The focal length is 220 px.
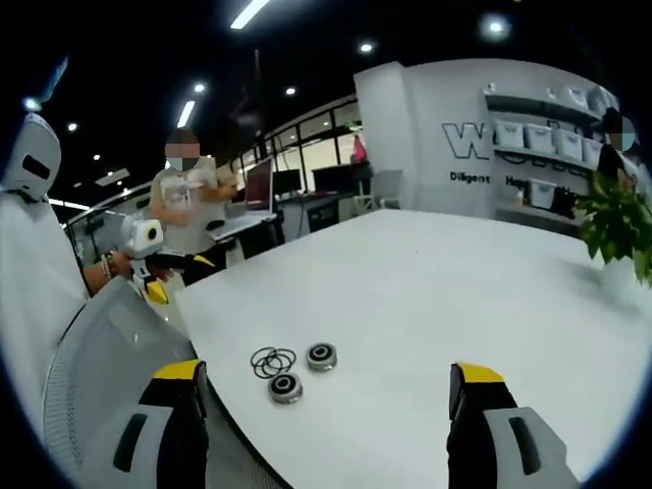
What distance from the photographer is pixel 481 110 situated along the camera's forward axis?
57.59 inches

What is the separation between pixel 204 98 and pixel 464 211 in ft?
10.310

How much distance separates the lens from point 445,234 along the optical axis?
712 millimetres

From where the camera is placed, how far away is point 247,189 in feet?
3.262

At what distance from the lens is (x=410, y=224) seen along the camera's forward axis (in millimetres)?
885

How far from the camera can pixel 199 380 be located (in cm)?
7.7

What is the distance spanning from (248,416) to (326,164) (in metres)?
4.126

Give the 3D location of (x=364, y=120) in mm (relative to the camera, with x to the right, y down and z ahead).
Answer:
(439, -1708, 2285)

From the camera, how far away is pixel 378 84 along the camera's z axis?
1937 millimetres

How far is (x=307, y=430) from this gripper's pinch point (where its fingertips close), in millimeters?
137

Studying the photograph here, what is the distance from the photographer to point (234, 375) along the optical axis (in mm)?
255

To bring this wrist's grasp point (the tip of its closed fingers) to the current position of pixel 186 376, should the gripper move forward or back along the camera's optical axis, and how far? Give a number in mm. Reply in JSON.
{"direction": "back", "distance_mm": 52}

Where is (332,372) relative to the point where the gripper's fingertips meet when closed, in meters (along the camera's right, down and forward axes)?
(0.001, 0.090, 0.129)

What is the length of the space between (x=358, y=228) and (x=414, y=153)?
1.771 meters

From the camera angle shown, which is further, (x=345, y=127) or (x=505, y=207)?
(x=345, y=127)

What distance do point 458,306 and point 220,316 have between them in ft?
1.545

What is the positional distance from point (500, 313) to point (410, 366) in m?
0.211

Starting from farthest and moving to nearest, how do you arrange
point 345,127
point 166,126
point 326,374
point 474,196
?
point 345,127, point 166,126, point 474,196, point 326,374

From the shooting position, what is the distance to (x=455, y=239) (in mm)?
651

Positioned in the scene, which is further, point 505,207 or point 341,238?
point 505,207

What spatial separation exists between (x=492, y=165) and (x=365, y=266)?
2.282 metres

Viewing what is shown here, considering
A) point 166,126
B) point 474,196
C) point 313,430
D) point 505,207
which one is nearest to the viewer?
point 313,430

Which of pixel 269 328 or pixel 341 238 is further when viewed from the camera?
pixel 341 238

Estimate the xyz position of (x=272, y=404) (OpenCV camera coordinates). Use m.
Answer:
(-0.068, 0.179, 0.210)

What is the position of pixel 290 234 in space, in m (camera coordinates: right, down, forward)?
(-0.420, -0.244, 2.335)

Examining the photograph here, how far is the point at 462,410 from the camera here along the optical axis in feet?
0.201

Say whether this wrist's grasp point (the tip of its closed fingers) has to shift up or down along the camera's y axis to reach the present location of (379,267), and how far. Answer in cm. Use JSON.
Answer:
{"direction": "up", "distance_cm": 3.6}
